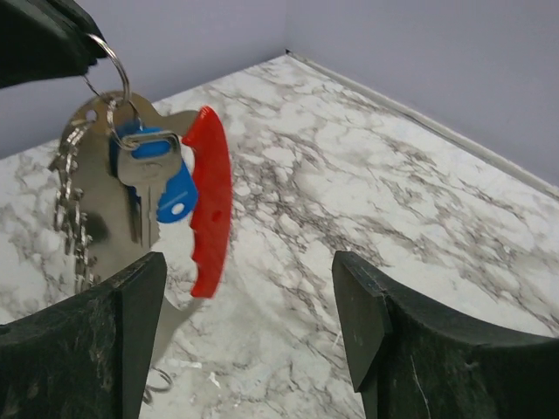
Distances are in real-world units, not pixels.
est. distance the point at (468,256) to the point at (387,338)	45 cm
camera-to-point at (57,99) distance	62 cm
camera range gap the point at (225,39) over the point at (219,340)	39 cm
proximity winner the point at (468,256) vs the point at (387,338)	The point at (387,338)
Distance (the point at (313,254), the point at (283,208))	9 cm
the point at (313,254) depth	47 cm
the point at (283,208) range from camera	52 cm
